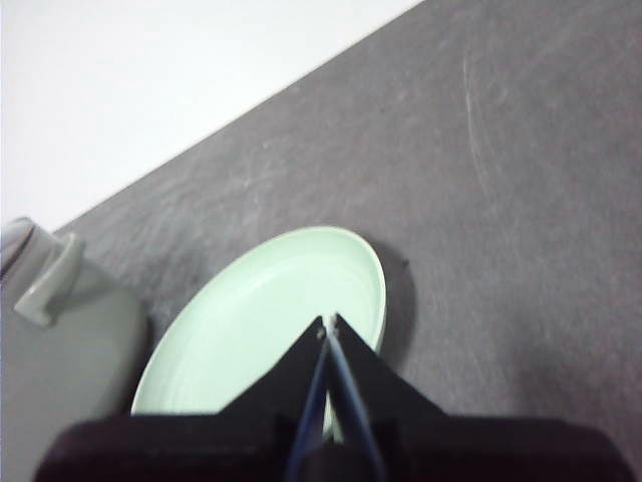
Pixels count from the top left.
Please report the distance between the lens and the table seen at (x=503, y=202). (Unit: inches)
approximately 11.5 in
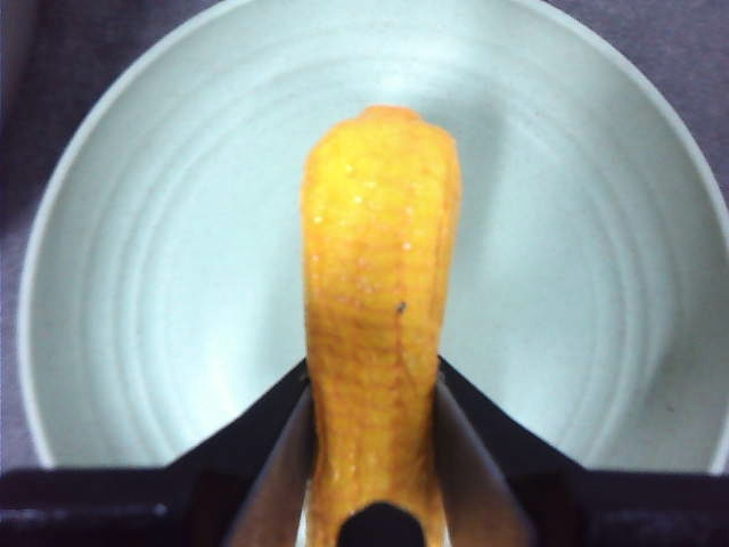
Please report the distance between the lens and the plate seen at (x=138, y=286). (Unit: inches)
approximately 6.3 in
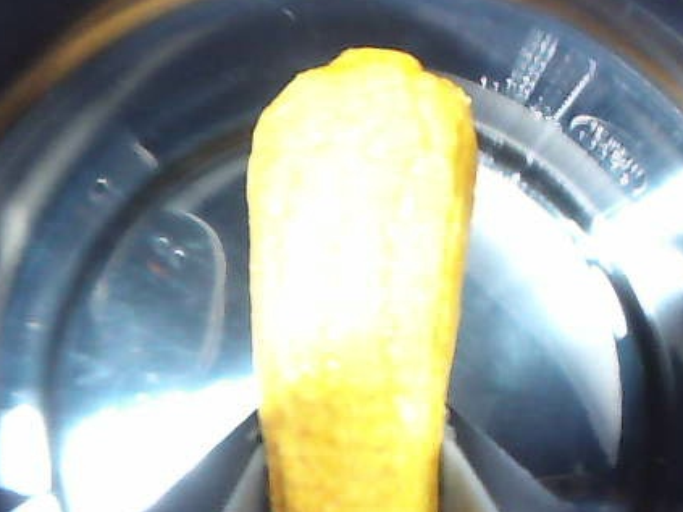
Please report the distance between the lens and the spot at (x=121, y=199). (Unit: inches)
approximately 6.5 in
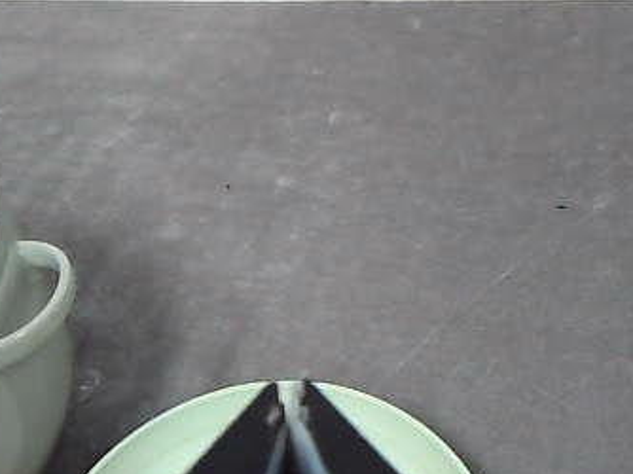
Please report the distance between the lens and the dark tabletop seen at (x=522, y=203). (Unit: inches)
approximately 21.5 in
